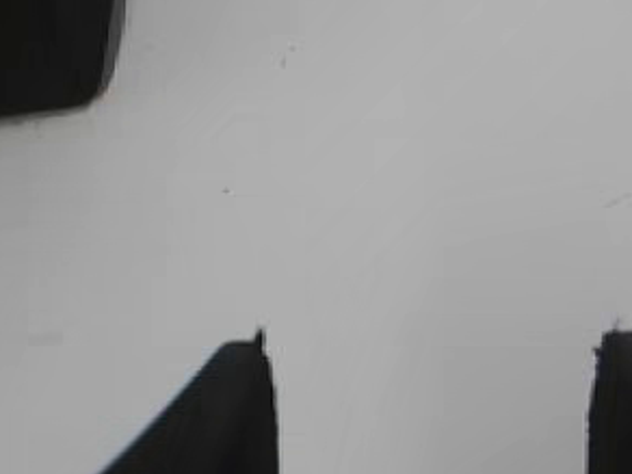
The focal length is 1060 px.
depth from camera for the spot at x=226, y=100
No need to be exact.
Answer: 42 centimeters from the camera.
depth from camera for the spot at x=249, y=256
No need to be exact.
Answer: Maybe 38 centimeters.
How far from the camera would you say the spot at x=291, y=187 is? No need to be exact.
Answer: Close to 40 centimeters.
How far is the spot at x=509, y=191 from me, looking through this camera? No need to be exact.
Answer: Its depth is about 39 centimeters.
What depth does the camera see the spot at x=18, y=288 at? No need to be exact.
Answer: The depth is 39 centimeters.
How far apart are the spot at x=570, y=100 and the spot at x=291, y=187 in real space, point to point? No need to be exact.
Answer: About 11 centimeters.
